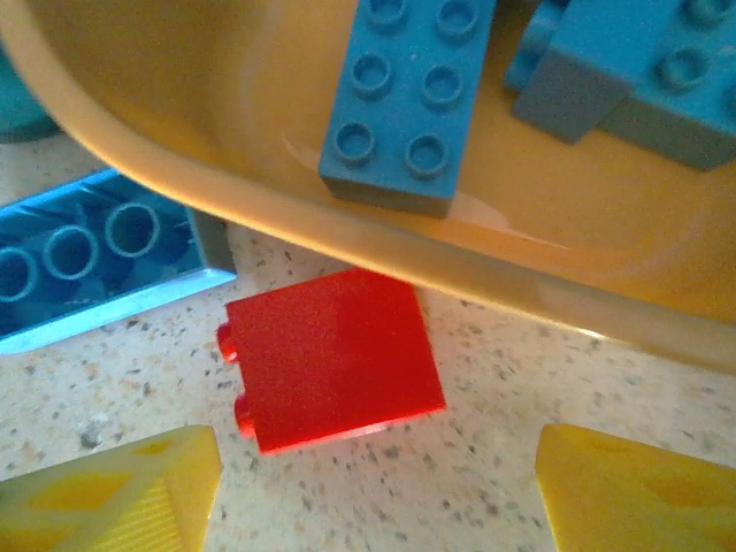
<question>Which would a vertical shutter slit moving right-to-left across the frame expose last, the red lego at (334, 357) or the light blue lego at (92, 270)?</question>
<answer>the light blue lego</answer>
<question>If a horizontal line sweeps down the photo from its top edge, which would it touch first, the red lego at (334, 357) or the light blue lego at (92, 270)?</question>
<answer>the light blue lego</answer>
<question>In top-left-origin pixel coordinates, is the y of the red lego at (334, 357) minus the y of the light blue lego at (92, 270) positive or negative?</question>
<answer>positive</answer>
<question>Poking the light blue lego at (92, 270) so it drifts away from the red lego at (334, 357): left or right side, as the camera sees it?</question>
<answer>right</answer>
